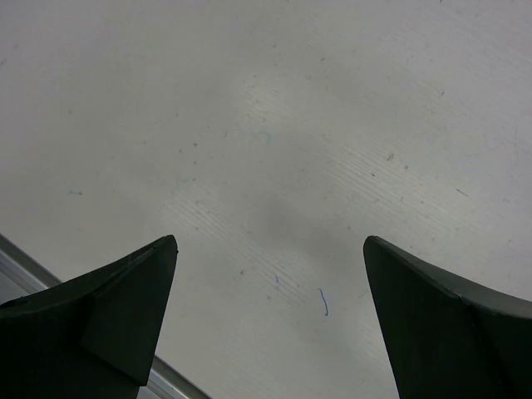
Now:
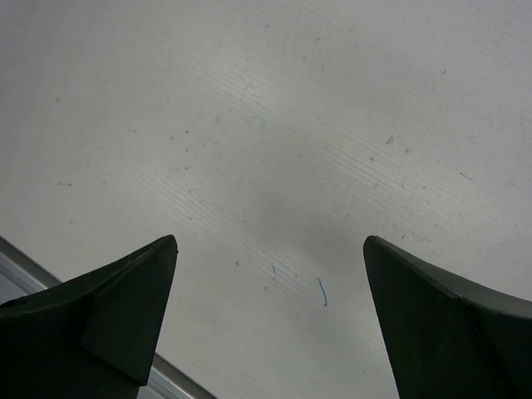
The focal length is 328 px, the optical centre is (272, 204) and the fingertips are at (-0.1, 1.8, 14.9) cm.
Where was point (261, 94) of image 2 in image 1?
[267, 110]
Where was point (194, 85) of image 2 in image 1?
[203, 100]
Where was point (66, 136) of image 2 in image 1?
[78, 147]
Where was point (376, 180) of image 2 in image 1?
[376, 195]
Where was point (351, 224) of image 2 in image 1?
[352, 237]
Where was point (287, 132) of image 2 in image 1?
[291, 147]
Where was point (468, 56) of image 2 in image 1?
[465, 78]
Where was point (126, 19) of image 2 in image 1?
[138, 35]
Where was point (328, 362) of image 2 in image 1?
[328, 371]
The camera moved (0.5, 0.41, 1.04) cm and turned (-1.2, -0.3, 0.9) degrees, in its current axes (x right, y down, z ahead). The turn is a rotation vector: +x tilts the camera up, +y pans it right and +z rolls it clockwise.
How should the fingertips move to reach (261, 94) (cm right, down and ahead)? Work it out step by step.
Match in image 1: (267, 110)
Lens distortion: small
Without the rotation = (267, 110) rotated by (1.2, 0.3, -0.9) degrees = (267, 103)
Shift in y = 103 - 94 = 9 px, too small to triangulate
Depth ≈ 27.3 cm
Right of the camera = (x - centre x) * depth / focal length = (261 - 272) * 27.3 / 328 = -0.9 cm
Down from the camera = (y - centre y) * depth / focal length = (94 - 204) * 27.3 / 328 = -9.2 cm
Offset = (right, down, depth) - fingertips = (-0.9, -9.2, 27.3) - (-0.1, 1.8, 14.9) = (-0.8, -11.0, 12.4) cm
Between the fingers? no
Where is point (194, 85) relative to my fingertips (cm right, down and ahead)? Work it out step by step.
Match in image 1: (203, 100)
Lens distortion: small
Without the rotation = (203, 100) rotated by (1.2, 0.3, -0.9) degrees = (203, 94)
Shift in x = 203 - 194 = 9 px, too small to triangulate
Depth ≈ 28.2 cm
Right of the camera = (x - centre x) * depth / focal length = (194 - 272) * 28.2 / 328 = -6.7 cm
Down from the camera = (y - centre y) * depth / focal length = (85 - 204) * 28.2 / 328 = -10.2 cm
Offset = (right, down, depth) - fingertips = (-6.7, -10.2, 28.2) - (-0.1, 1.8, 14.9) = (-6.6, -12.0, 13.3) cm
Between the fingers? no
